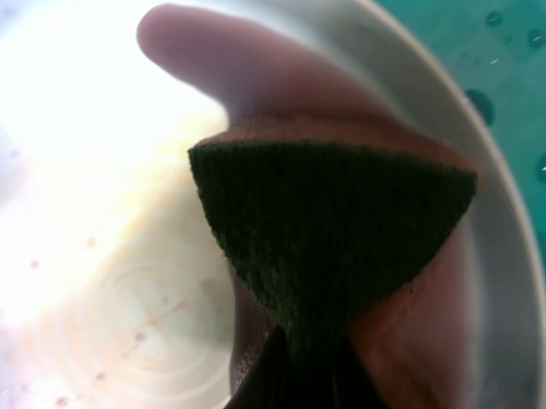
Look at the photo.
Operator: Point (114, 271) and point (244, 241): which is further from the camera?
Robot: Point (114, 271)
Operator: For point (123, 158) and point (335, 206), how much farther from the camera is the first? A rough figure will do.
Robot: 31 millimeters
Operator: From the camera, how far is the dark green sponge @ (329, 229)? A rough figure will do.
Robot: 79 millimeters
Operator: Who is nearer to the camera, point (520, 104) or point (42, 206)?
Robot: Point (520, 104)
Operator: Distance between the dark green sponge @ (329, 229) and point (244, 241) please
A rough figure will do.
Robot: 19 millimeters
